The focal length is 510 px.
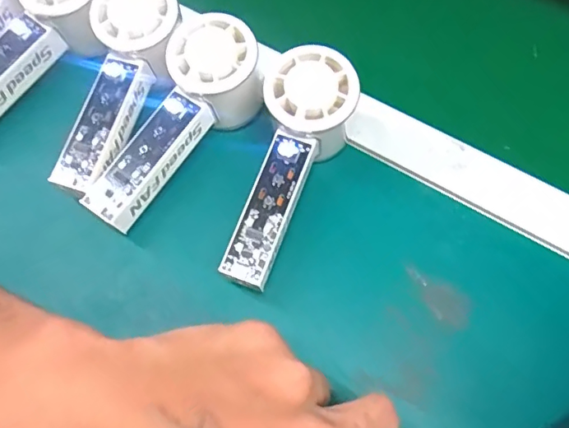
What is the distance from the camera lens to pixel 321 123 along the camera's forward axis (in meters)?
0.303

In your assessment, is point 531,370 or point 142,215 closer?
point 531,370

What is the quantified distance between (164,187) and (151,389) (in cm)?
19.3

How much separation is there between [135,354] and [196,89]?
18.9cm

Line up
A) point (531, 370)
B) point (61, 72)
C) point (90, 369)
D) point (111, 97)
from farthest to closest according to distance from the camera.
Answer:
1. point (61, 72)
2. point (111, 97)
3. point (531, 370)
4. point (90, 369)

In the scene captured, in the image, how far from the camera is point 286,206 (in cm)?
30.2

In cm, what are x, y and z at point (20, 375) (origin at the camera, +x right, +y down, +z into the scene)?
(-8.4, 5.1, 16.0)

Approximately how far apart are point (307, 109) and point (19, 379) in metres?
0.208

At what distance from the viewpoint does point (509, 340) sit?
0.983ft

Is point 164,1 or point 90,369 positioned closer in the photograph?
point 90,369

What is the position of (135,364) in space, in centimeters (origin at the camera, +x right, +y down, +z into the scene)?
(-5.1, 5.1, 17.1)

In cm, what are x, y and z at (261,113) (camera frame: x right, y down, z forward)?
(-1.7, -7.2, 36.0)

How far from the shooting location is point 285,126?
30.9cm

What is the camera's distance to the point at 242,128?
0.360 meters

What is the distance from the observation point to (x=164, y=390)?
0.168 meters

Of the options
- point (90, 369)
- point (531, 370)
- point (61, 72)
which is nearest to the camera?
point (90, 369)

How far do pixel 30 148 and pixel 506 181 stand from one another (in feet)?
1.100

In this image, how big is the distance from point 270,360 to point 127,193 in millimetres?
162

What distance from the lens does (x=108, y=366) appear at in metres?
0.168

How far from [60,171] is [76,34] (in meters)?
0.111

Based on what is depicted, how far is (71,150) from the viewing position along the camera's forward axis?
318 mm

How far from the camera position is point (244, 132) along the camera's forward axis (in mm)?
359

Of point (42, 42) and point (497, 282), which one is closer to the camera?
point (497, 282)
